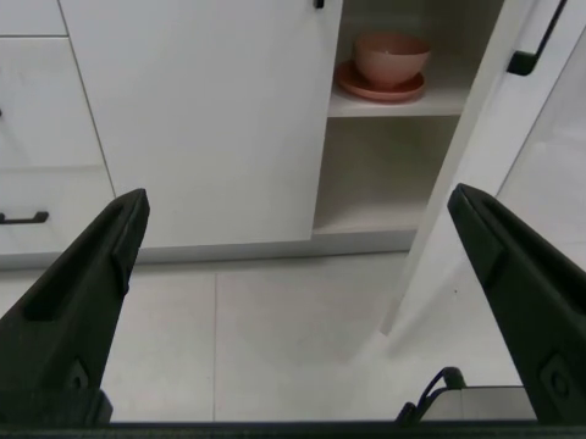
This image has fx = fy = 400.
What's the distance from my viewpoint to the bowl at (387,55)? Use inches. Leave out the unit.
28
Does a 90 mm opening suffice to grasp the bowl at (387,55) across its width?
Nope
